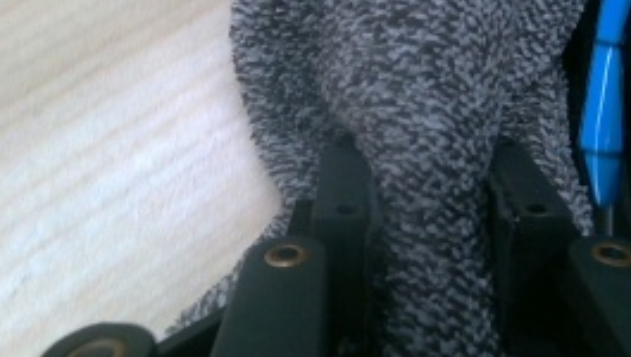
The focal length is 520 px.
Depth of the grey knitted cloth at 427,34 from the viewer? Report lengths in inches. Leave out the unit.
2.8
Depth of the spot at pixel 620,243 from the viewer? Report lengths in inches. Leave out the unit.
2.5
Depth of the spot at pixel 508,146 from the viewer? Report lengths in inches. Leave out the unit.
3.2
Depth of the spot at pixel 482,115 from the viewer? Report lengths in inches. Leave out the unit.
2.9
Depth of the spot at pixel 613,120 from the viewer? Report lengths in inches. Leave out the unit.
3.9
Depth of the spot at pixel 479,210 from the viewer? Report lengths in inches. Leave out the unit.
3.0
